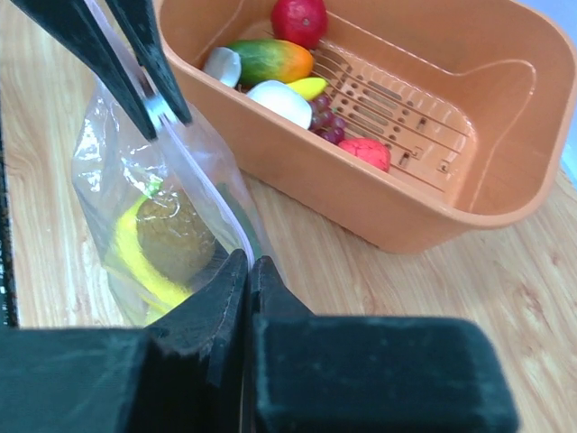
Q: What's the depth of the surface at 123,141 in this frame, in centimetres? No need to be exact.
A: Around 18 centimetres.
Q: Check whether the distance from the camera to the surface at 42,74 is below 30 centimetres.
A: No.
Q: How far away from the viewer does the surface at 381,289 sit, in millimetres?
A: Around 450 millimetres.
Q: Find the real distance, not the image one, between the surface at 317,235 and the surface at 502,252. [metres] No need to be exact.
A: Around 0.23 metres.
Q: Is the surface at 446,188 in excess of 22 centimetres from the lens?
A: Yes.
